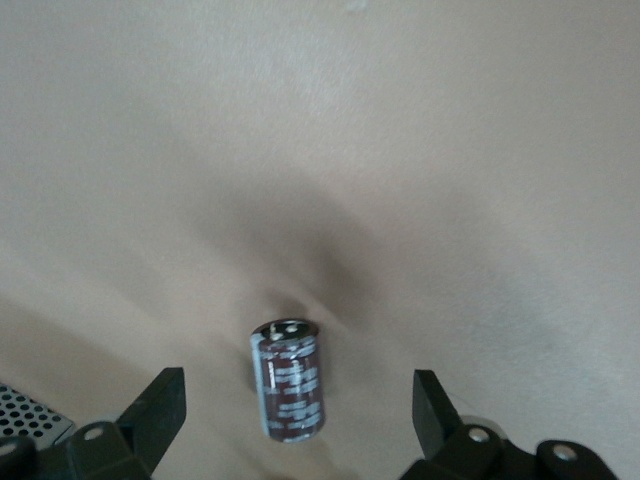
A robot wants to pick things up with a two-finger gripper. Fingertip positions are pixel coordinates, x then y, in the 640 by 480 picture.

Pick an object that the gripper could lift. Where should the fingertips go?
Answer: [[241, 370], [347, 366]]

